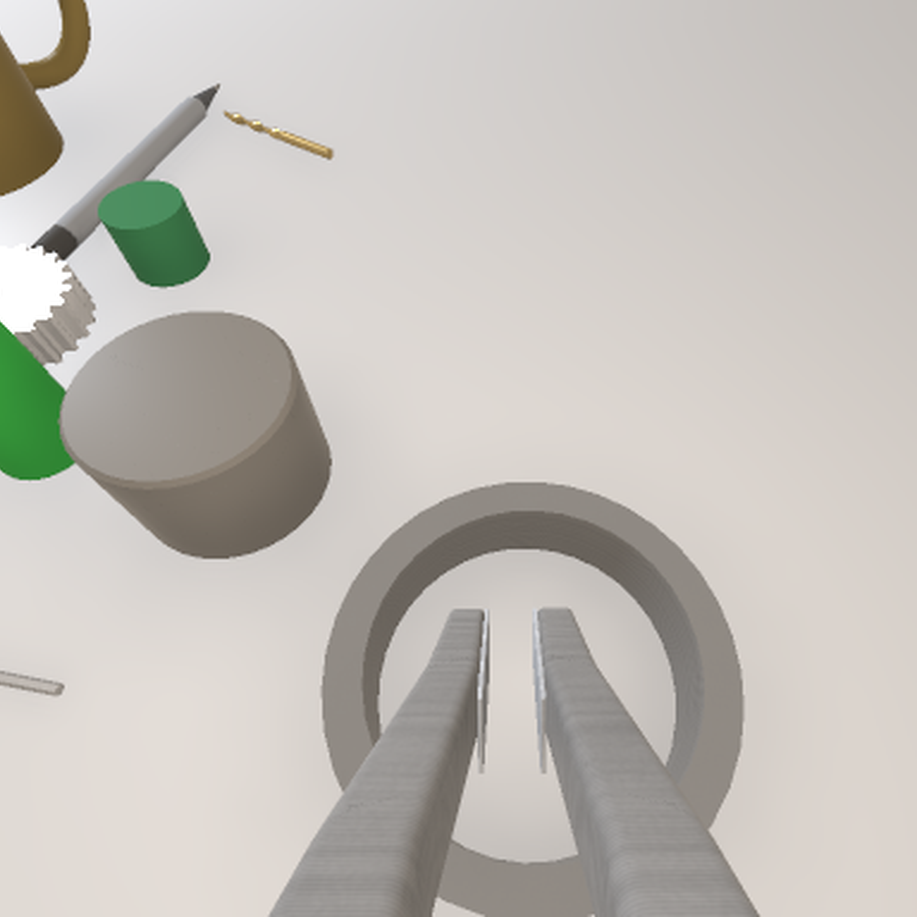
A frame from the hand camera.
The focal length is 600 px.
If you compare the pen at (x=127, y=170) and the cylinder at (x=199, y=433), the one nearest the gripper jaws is the cylinder.
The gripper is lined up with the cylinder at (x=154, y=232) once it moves 12.3cm to the left and 9.6cm up.
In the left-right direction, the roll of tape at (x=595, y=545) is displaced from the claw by 2.3cm to the right.
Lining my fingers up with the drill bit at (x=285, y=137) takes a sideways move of 10.3cm to the left.
